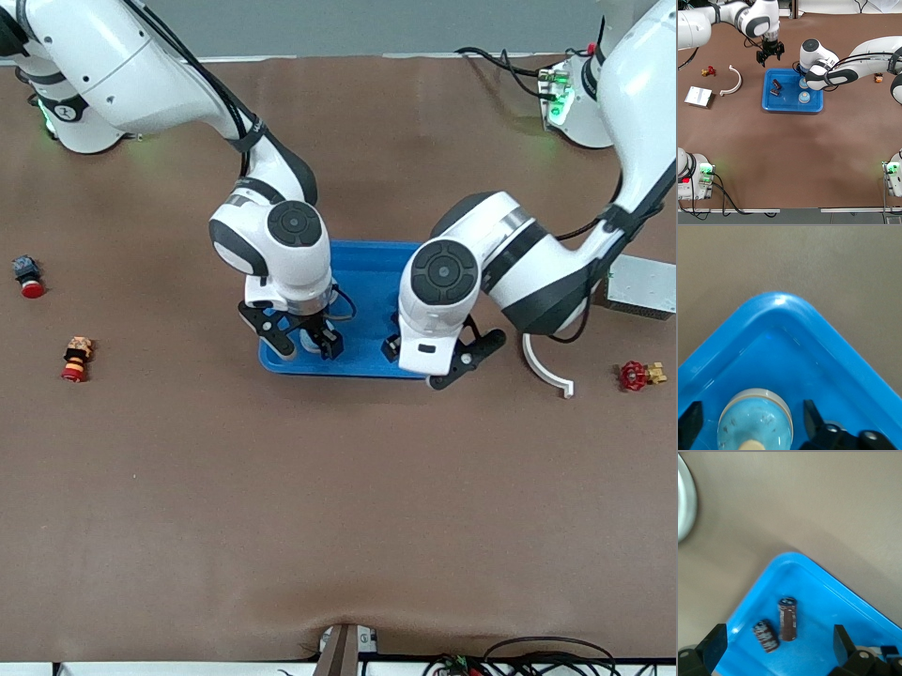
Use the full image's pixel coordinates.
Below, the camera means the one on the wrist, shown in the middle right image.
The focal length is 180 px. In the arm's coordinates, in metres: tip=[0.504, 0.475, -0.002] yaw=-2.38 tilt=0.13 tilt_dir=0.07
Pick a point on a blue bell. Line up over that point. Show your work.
Blue bell: at (754, 422)
Where the gripper would land: (753, 404)
Offset right in the image: about 0.006 m
Offset up in the image: about -0.001 m
Image right, in the arm's axes = (cos(yaw), sin(yaw)) = (cos(-2.38), sin(-2.38)) = (-0.724, -0.690)
Image up, in the arm's axes = (-sin(yaw), cos(yaw)) = (0.690, -0.724)
Move = offset right * image right + offset up * image up = 0.006 * (-0.724, -0.690) + (-0.001) * (0.690, -0.724) = (-0.005, -0.003) m
Target = tip + move = (0.504, 0.475) + (-0.005, -0.003) = (0.499, 0.472) m
Distance to move = sqrt((-0.005)^2 + (-0.003)^2) = 0.006 m
Lined up before the move (within 0.02 m)? 0.006 < 0.02, so yes
